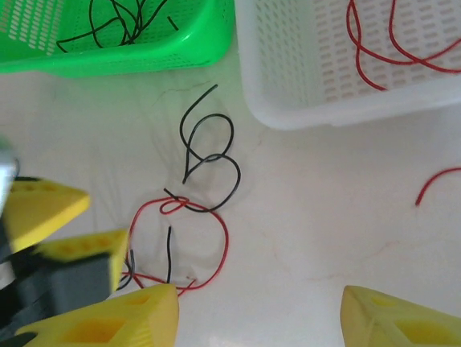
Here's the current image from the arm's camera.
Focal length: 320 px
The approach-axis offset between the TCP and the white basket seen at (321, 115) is 14.6 cm.
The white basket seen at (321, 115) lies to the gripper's right.
